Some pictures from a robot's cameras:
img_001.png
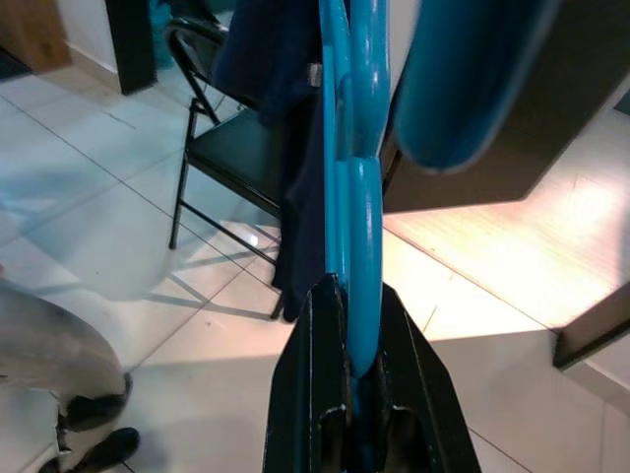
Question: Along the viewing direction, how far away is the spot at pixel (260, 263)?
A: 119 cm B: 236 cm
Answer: A

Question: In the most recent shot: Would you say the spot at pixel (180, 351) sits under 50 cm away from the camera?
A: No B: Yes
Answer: A

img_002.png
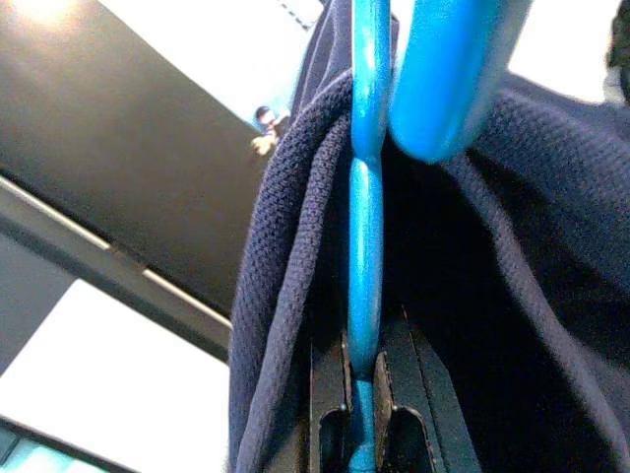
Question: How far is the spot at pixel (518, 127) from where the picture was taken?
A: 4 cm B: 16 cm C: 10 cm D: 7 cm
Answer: D

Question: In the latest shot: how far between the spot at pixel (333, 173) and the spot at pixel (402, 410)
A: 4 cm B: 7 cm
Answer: A

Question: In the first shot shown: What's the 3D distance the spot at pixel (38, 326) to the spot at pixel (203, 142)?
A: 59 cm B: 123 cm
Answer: A

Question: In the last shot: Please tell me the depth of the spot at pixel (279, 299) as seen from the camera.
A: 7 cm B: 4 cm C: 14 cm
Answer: A

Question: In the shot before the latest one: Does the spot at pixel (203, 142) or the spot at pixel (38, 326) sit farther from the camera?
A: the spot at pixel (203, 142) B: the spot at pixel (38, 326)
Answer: A

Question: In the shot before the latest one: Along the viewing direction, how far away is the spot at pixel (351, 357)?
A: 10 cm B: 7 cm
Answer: B

